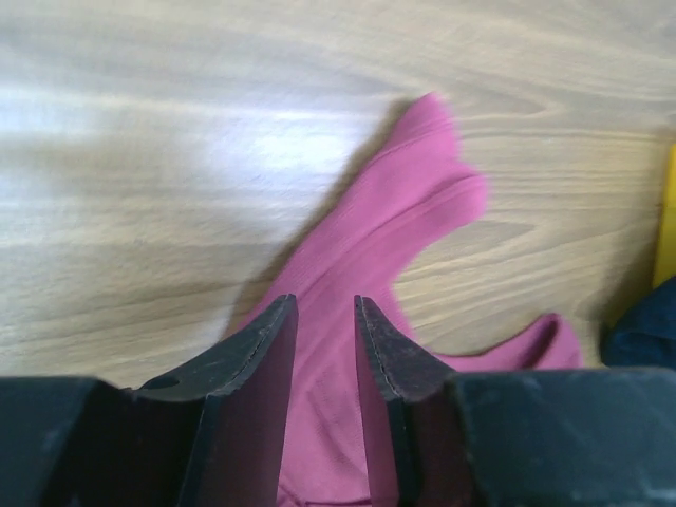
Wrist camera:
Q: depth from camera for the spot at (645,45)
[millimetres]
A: Looks like 282 mm.
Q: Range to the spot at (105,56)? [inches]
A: About 5.5 in from the camera.
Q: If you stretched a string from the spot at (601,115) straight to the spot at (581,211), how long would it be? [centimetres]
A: Somewhere around 6.5 cm.
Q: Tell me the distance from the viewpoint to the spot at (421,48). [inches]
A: Close to 7.8 in.
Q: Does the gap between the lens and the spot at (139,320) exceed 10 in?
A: no
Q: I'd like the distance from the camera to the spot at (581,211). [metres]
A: 0.283 m from the camera.
